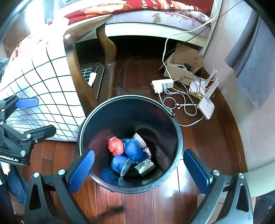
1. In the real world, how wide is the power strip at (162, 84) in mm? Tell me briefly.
73 mm, roughly.
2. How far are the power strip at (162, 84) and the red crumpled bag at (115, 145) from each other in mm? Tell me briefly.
441 mm
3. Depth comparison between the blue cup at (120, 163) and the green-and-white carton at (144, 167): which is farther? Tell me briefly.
I'd go with the blue cup.
